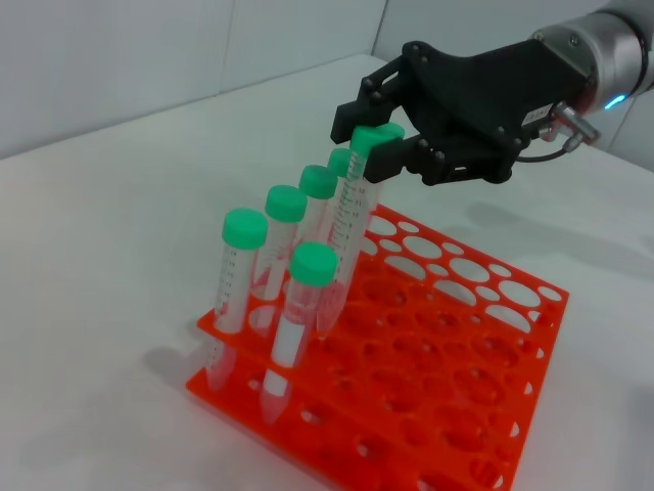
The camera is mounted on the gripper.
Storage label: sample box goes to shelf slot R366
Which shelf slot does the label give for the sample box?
The sample box goes to shelf slot R366.

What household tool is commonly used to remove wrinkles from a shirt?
A clothes iron

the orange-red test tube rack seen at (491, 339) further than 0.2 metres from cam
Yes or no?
yes

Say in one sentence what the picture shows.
A robot gripper is handling a capped tube at a rack that holds several others.

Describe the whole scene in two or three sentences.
A black robotic gripper reaches in from the upper right and holds a clear tube by its green cap. Several similar tubes stand in a red rack full of round holes. The rack sits on a plain white surface with a pale backdrop behind it.

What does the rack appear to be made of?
It appears to be made of plastic.

